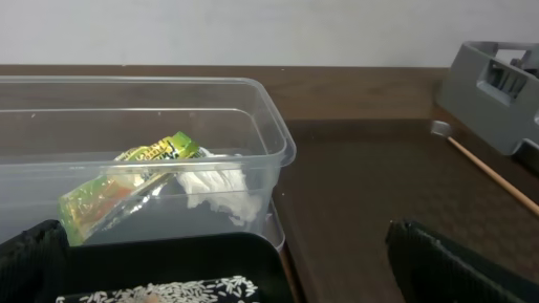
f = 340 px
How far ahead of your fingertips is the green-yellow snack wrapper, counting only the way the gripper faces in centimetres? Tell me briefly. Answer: 11.6 cm along the approach axis.
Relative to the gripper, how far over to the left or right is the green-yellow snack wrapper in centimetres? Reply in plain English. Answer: 9.5 cm to the left to line up with the green-yellow snack wrapper.
